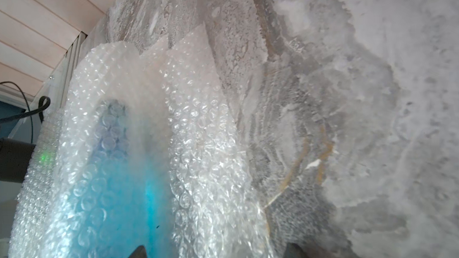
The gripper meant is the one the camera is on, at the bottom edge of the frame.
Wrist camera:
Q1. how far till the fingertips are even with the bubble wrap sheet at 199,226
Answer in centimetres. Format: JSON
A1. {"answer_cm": 3}

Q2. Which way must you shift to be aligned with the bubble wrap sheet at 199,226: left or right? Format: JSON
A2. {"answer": "left"}

